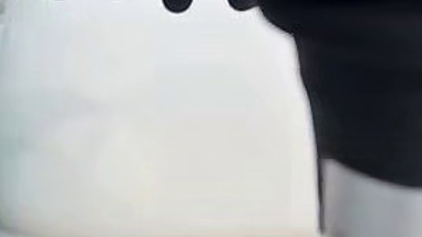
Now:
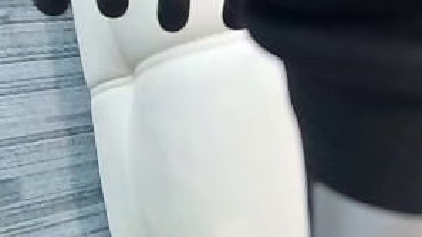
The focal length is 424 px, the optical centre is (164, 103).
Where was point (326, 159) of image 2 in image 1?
on the gripper
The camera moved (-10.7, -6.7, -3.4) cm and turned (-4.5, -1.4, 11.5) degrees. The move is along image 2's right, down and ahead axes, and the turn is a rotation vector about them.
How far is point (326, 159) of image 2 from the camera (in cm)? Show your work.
Same point in image 1: it moves with the camera, so can't triangulate
Estimated depth ≈ 6.1 cm
